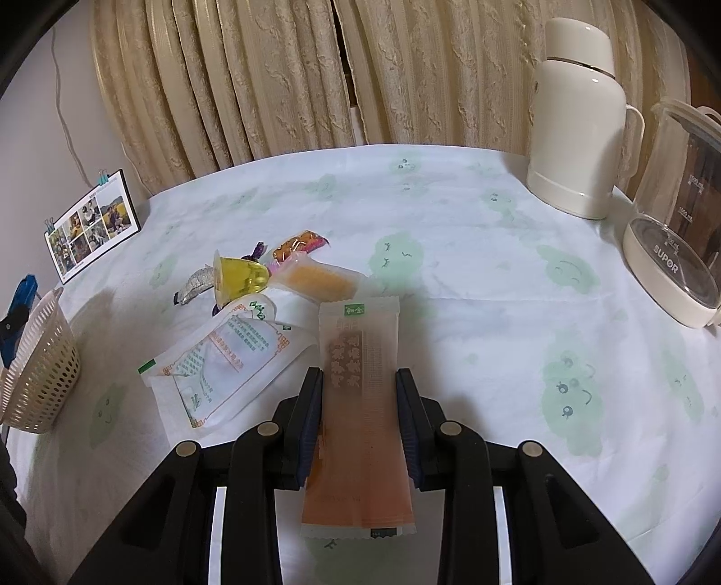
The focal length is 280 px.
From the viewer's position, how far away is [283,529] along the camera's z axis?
0.10 meters

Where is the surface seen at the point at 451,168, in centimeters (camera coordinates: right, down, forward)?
(12.9, -19.1, 33.6)

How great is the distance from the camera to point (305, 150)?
0.76m

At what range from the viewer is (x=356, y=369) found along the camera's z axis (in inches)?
4.94

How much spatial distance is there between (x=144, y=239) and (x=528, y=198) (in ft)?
1.92

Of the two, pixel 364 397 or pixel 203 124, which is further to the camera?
pixel 203 124

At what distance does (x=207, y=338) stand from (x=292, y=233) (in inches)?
5.88

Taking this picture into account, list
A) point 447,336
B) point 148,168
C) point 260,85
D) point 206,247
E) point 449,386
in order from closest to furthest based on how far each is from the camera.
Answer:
point 449,386
point 447,336
point 206,247
point 260,85
point 148,168

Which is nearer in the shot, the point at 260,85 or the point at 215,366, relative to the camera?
the point at 215,366

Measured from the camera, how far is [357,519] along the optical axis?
0.280ft

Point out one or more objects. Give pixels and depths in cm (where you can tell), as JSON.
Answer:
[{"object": "blue packet", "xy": [20, 293]}, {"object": "basket", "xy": [40, 360]}, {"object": "yellow jelly cup", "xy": [240, 279], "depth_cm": 19.6}, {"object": "white thermos", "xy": [578, 121]}, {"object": "long orange snack bar", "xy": [358, 405], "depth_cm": 11.5}, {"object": "orange packet", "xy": [315, 277], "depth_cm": 19.6}]

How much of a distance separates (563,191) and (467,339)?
0.23 meters

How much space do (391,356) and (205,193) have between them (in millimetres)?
469

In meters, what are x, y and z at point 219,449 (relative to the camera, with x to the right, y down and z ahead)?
(-0.044, 0.045, 0.071)

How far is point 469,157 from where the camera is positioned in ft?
1.11

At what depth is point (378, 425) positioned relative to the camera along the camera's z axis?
11.0 cm

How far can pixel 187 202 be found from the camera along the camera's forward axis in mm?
422

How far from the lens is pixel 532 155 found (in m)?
0.26
